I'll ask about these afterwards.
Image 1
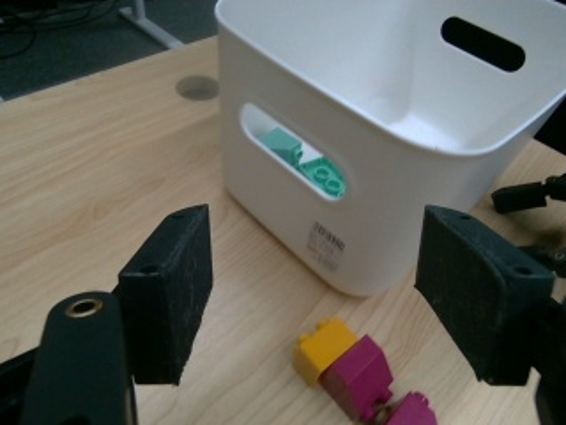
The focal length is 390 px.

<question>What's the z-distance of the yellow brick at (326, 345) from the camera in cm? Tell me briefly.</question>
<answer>22.1 cm, roughly.</answer>
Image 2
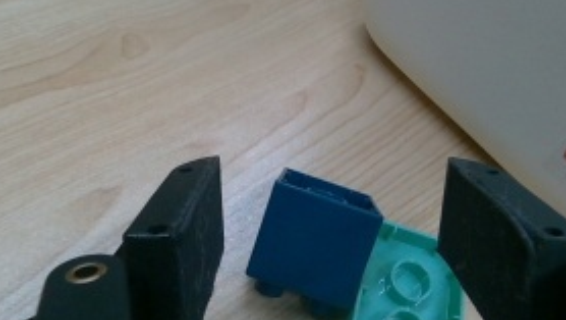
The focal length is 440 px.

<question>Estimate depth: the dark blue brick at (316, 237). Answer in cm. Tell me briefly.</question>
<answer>Around 12.1 cm.</answer>
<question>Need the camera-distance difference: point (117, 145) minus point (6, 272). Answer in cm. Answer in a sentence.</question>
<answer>My estimate is 2.9 cm.</answer>
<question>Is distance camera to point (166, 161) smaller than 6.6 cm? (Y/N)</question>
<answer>N</answer>
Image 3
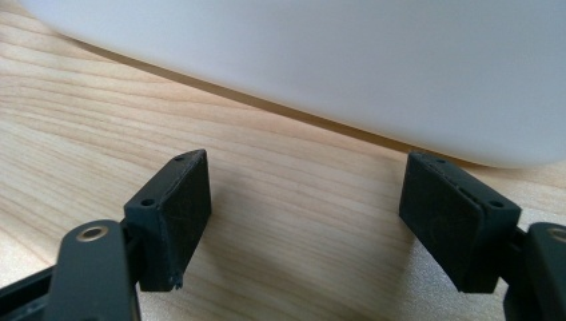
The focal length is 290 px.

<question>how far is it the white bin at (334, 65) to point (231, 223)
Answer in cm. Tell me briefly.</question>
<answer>roughly 6.5 cm</answer>
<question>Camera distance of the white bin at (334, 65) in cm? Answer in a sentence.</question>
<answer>It's 9.9 cm away.</answer>
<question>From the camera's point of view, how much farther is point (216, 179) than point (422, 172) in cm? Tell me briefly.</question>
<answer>Just about 3.0 cm.</answer>
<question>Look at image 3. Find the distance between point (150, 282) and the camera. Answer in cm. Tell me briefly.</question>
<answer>About 6.7 cm from the camera.</answer>
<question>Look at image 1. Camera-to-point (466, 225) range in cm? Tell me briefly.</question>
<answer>8.8 cm, roughly.</answer>
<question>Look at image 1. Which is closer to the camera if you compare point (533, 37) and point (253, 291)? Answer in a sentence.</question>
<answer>Point (253, 291) sits closer.</answer>
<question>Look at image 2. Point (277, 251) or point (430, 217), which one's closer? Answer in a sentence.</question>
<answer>It's point (277, 251).</answer>
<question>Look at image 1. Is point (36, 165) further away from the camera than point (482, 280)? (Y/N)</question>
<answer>Y</answer>
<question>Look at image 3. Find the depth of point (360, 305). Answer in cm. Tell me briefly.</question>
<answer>Looks like 9.0 cm.</answer>
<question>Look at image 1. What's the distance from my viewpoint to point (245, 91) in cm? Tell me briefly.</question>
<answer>Depth: 22.2 cm.</answer>
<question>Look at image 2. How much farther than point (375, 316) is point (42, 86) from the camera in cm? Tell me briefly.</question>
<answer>Close to 3.7 cm.</answer>
